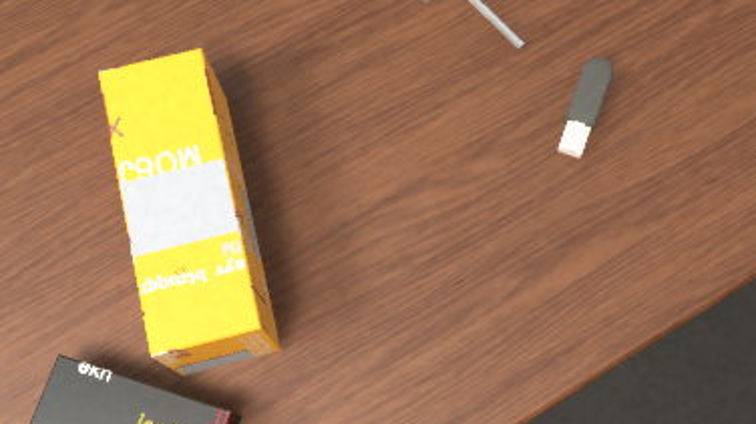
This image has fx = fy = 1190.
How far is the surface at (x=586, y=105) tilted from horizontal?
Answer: 0 deg
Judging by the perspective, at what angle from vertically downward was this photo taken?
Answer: 14 deg
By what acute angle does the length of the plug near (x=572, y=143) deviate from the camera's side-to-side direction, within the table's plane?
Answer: 69 deg
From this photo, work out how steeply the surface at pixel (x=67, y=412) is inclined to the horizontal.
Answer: 0 deg
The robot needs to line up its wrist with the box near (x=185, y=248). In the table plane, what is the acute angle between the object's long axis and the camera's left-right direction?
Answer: 76 deg
